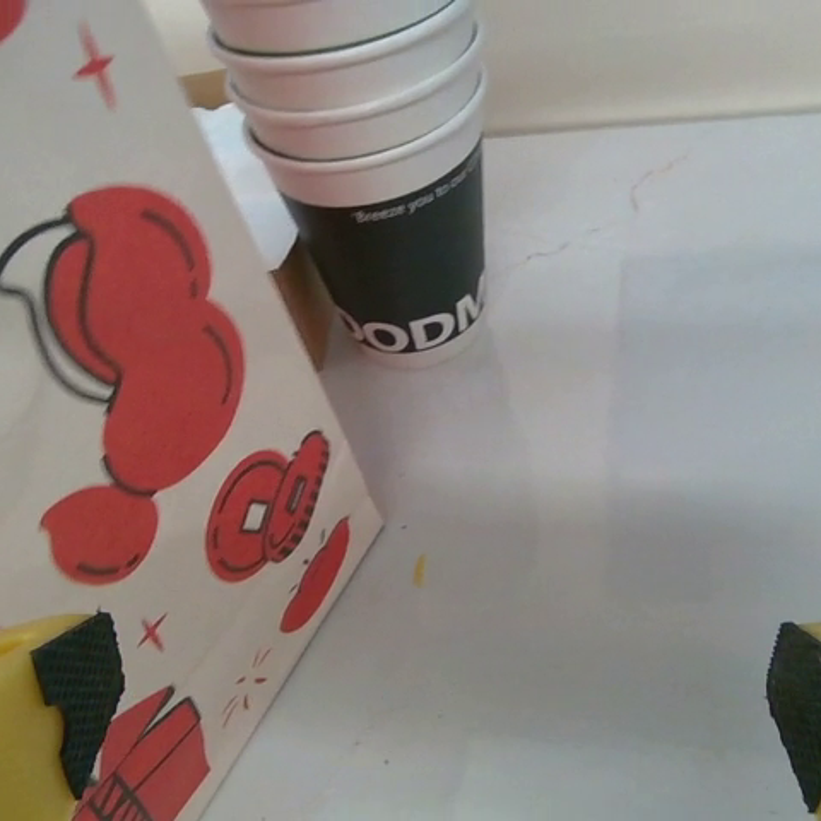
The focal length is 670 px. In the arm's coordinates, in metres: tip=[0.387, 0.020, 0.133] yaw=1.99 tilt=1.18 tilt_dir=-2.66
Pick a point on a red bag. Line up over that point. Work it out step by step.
Red bag: pixel (96, 428)
Spot straight below the gripper: (507, 814)
Gap right in the image: about -0.068 m
Gap up in the image: about 0.046 m
Image right, in the arm's axes = (cos(yaw), sin(yaw)) = (cos(1.99), sin(1.99)) = (-0.407, 0.913)
Image up, in the arm's axes = (-sin(yaw), cos(yaw)) = (-0.913, -0.407)
Move = gap right * image right + gap up * image up = -0.068 * (-0.407, 0.913) + 0.046 * (-0.913, -0.407) = (-0.014, -0.081) m
Goal = tip + move = (0.387, 0.020) + (-0.014, -0.081) = (0.373, -0.061) m
Distance to move = sqrt((-0.014)^2 + (-0.081)^2) = 0.082 m
Already lined up (within 0.02 m)? 0.082 >= 0.02, so no
